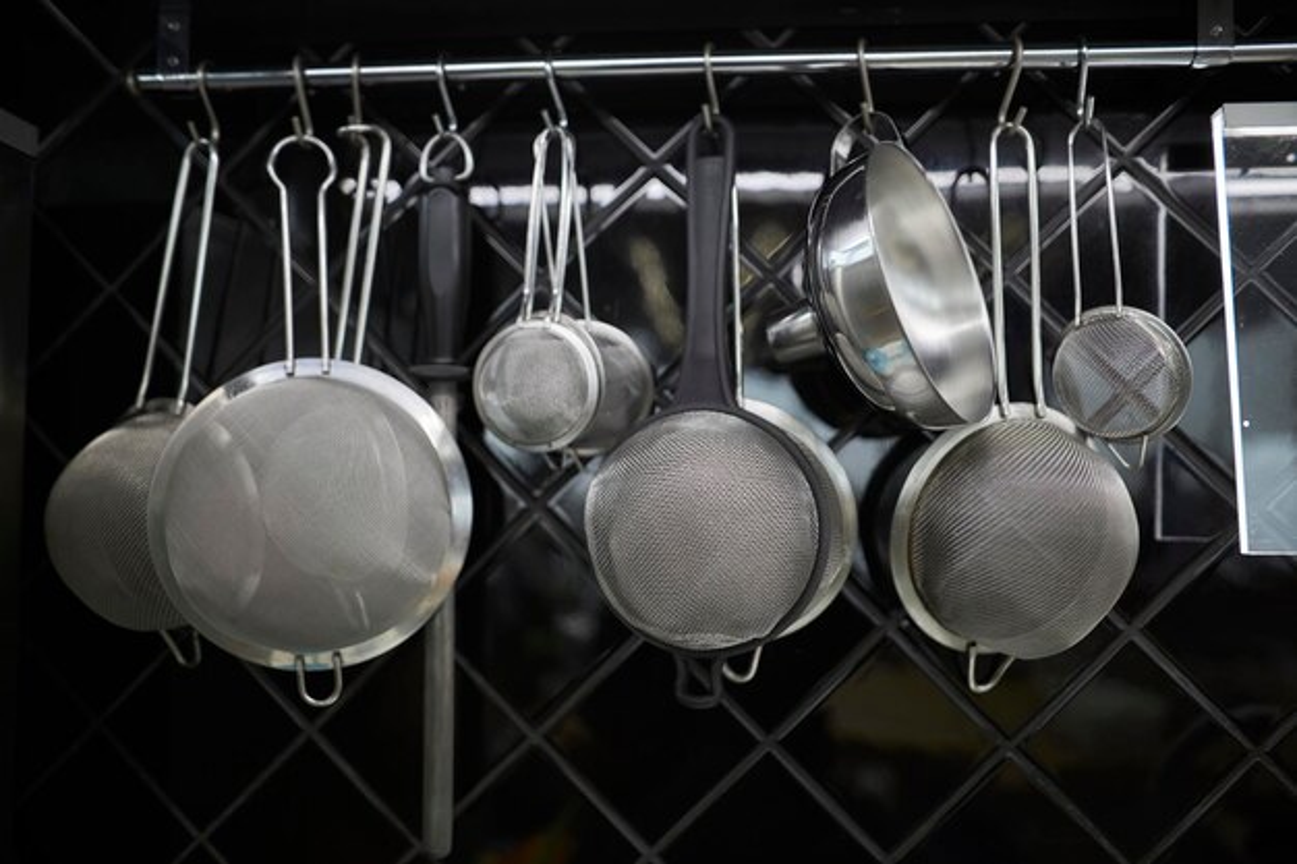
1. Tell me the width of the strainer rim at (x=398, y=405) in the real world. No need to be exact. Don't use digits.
Nine inches
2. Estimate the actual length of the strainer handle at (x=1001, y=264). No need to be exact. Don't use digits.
Eight inches
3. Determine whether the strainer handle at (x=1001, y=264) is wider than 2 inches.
No
